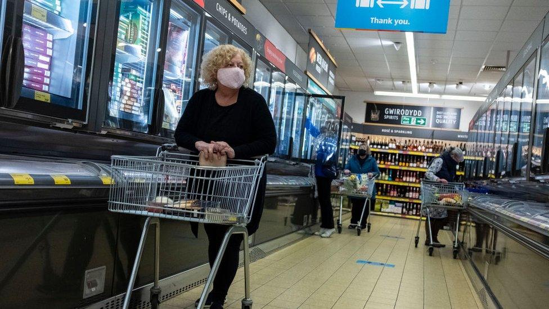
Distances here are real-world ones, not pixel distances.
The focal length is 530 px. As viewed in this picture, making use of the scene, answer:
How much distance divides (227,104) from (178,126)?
12.5 inches

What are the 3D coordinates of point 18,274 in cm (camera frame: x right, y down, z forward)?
(-110, 52, 228)

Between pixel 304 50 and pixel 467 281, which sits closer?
pixel 467 281

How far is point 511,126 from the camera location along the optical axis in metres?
5.62

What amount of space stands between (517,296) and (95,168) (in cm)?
250

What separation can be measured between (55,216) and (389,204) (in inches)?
579

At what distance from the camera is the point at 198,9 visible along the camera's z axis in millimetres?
4512

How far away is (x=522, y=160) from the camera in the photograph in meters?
4.58

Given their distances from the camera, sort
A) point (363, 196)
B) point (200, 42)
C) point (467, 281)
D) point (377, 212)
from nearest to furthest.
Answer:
point (200, 42) < point (467, 281) < point (363, 196) < point (377, 212)

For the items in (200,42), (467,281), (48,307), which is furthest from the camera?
(467,281)

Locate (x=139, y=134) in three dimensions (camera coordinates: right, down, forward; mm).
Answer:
(-961, -140, 3770)

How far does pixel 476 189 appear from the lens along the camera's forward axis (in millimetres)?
9062

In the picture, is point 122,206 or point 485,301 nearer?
point 122,206

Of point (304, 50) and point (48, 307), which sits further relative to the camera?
point (304, 50)

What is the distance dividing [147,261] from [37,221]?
1.07m

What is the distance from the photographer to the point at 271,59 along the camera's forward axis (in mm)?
7168

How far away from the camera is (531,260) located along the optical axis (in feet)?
9.16

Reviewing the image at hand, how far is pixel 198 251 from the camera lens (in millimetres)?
4086

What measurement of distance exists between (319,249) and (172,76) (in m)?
3.57

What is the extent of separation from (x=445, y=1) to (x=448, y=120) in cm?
1221

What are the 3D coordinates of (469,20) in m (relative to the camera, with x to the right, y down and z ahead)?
(3.48, -2.39, 9.47)

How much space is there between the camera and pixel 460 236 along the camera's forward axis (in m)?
7.80

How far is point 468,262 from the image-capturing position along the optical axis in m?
6.09
